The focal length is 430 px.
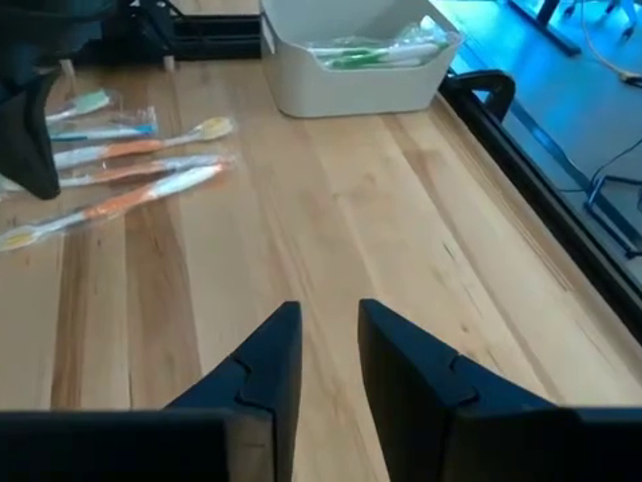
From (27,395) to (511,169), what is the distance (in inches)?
17.48

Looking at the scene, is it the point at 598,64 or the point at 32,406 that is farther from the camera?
the point at 598,64

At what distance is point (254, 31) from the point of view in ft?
1.733

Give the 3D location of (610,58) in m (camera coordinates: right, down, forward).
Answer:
(1.743, -1.103, 2.694)

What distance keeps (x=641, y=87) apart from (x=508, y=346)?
2946mm

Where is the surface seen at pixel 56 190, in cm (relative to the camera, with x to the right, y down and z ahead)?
(-17.9, -3.4, 28.1)

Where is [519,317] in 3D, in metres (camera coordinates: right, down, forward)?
(0.150, 0.058, 0.335)

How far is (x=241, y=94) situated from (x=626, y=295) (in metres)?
0.400

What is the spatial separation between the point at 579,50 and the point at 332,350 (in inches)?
124.37

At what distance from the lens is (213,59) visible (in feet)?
1.656

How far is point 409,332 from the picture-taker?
0.279ft

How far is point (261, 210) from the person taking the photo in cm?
36.5

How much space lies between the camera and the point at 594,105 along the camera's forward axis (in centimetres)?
234.3

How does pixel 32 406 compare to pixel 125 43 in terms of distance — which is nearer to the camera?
pixel 32 406

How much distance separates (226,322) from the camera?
0.966 feet

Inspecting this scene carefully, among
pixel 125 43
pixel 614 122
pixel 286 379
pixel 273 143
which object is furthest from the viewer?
pixel 614 122

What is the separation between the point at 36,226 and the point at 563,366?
1.315ft

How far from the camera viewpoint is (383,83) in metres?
0.448

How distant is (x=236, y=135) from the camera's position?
16.58 inches

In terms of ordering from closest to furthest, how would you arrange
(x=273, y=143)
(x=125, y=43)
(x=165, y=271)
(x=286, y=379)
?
1. (x=286, y=379)
2. (x=165, y=271)
3. (x=273, y=143)
4. (x=125, y=43)

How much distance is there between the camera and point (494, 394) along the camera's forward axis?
62 millimetres

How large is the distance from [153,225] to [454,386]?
31.3 centimetres

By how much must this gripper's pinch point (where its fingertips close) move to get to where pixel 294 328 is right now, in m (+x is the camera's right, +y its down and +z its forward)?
(-0.009, -0.001, -0.024)

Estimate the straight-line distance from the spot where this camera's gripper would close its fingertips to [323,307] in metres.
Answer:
0.206

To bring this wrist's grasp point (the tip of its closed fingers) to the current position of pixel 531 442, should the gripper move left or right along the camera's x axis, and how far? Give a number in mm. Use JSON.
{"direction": "right", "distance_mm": 16}

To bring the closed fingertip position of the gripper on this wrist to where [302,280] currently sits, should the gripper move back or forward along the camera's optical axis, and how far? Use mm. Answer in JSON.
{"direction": "forward", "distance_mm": 217}

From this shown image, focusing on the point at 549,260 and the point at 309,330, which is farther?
the point at 549,260
